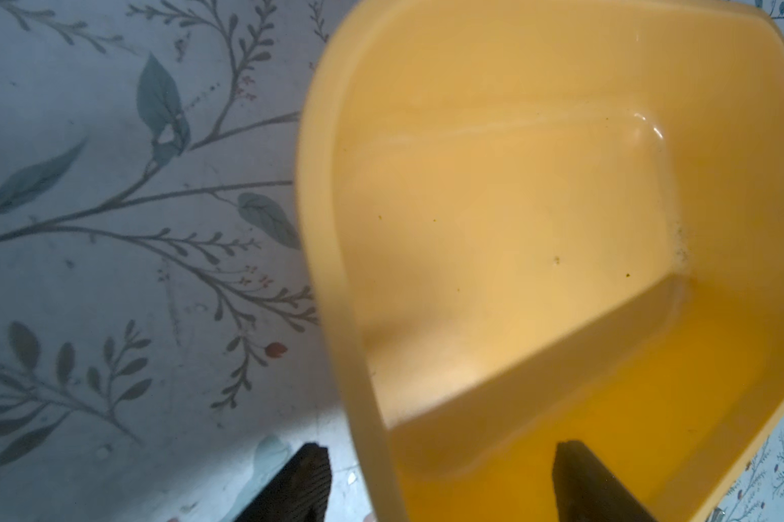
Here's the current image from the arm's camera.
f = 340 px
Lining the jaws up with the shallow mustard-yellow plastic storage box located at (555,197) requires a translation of 5.7 cm right and 4.1 cm up.
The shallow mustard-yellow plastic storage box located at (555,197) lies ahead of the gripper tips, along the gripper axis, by 10.0 cm.
